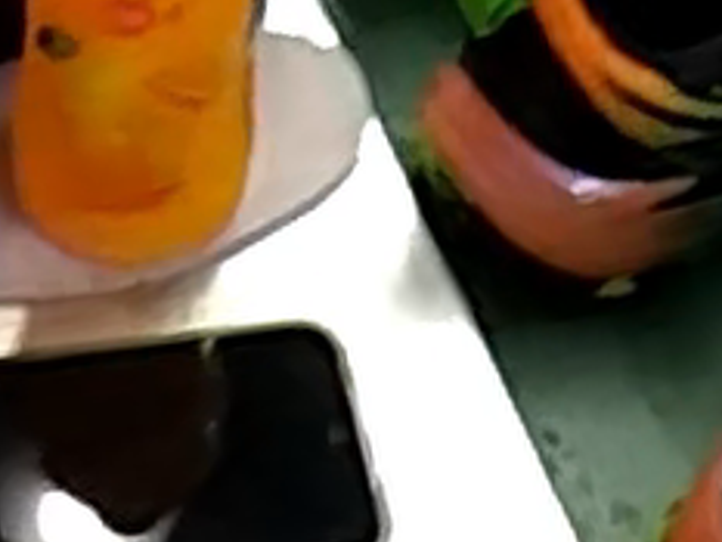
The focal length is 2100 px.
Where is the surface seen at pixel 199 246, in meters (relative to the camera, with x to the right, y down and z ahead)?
(-0.044, -0.007, 0.576)

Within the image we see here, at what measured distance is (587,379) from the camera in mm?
627

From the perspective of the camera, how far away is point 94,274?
57.5cm

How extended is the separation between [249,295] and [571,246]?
0.094 metres

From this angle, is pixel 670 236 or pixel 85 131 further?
pixel 670 236

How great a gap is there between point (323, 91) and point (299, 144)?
23mm

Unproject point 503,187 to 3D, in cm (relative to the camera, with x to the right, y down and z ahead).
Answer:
(4.1, -2.4, 60.6)

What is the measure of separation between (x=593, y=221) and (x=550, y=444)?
0.212ft

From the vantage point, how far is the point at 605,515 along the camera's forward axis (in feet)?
1.953

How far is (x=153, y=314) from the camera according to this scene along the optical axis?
0.585 m

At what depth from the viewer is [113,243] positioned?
22.29 inches

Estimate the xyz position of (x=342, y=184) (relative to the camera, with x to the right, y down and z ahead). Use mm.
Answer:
(-5, -25, 613)

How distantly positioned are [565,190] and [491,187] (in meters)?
0.021

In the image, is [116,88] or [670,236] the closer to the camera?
[116,88]

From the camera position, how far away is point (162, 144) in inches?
21.04

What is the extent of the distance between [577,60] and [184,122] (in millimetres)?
110

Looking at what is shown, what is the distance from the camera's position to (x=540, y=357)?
2.066 ft

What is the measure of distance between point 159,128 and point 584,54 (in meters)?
0.118

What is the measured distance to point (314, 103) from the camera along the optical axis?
0.619 metres
